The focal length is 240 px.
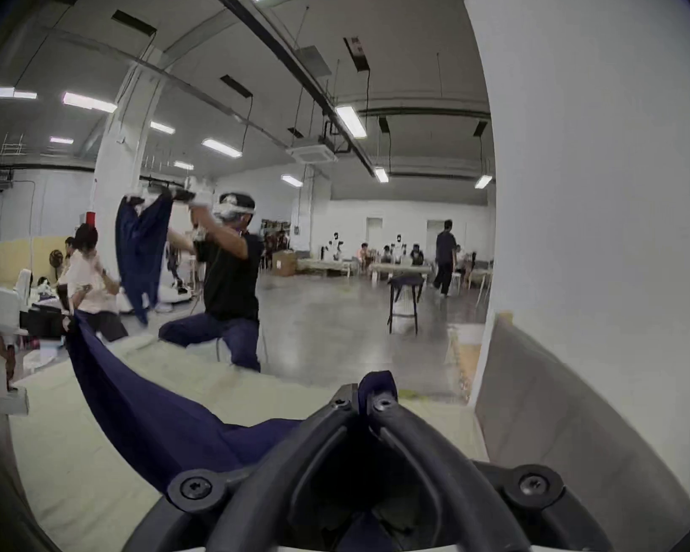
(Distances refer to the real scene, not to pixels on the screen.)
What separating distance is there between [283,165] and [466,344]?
10.147 meters

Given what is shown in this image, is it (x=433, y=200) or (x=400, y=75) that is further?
(x=433, y=200)

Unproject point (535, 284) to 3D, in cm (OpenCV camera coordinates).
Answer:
(61.2, 2.4, 61.2)

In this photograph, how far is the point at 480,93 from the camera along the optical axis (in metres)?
4.278

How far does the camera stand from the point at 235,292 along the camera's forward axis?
4.331 ft

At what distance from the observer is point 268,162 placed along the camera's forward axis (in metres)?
9.700

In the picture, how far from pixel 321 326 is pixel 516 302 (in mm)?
2692

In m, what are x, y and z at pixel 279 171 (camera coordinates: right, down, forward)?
(-2.958, -4.625, 9.842)

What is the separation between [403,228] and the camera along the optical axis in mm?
8740

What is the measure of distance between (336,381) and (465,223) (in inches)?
329.37

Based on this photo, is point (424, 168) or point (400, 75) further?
point (424, 168)

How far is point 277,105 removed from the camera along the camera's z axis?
19.487 feet

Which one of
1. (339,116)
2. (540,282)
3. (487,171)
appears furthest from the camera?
(487,171)

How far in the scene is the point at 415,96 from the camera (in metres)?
5.025

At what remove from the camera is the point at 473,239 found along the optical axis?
8174 millimetres

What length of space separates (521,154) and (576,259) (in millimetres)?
547

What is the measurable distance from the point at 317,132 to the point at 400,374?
854.7 cm

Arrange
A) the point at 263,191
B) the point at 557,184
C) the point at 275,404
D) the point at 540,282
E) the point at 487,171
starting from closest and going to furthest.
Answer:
the point at 557,184 → the point at 540,282 → the point at 275,404 → the point at 487,171 → the point at 263,191

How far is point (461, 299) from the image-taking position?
16.300 ft

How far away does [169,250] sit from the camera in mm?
3537

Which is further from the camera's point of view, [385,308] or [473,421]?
[385,308]

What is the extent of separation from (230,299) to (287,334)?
1.646 metres

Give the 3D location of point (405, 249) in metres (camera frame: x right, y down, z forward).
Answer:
(2.283, -1.021, 8.820)
